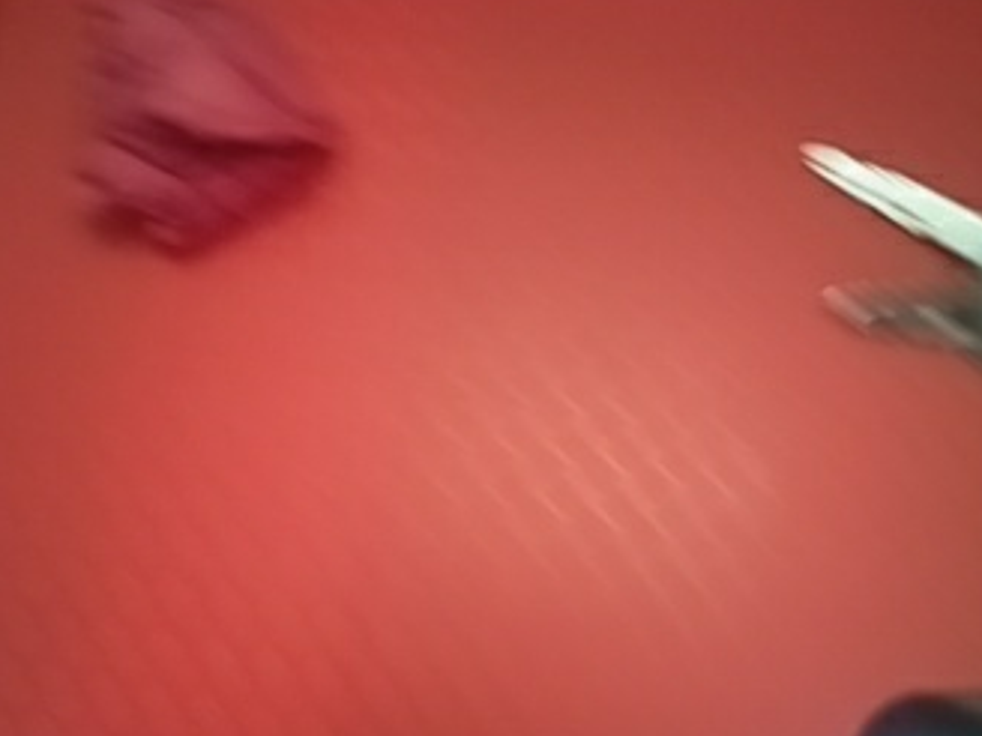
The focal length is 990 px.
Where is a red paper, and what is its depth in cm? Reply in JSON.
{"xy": [193, 118], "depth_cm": 20.9}
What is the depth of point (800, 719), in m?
0.212
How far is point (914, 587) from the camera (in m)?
0.216
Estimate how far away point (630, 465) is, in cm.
21.8
